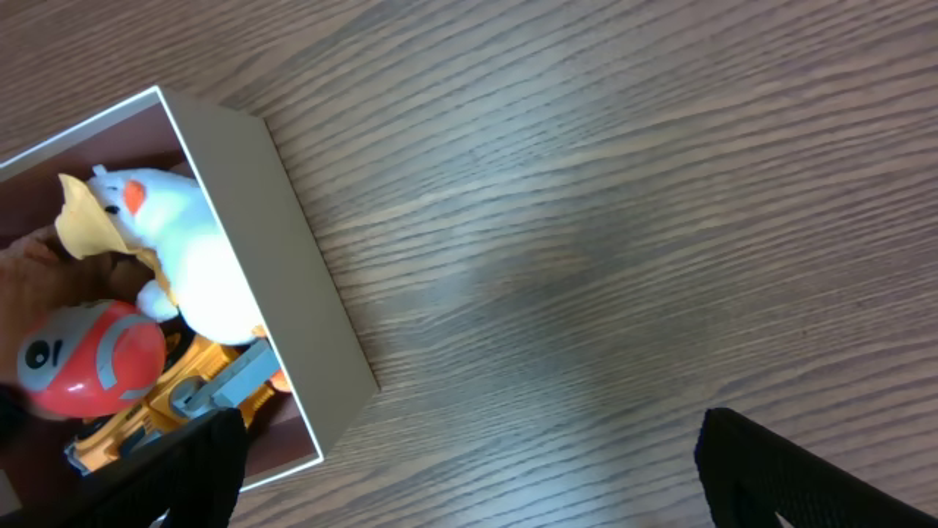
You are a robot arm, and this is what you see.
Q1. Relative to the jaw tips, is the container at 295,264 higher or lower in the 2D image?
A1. Higher.

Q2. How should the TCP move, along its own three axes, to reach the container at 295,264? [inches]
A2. 3.8 inches left, 1.7 inches down, 6.8 inches forward.

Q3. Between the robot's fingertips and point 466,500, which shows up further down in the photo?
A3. Point 466,500.

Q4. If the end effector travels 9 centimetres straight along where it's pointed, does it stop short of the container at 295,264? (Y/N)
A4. Y.

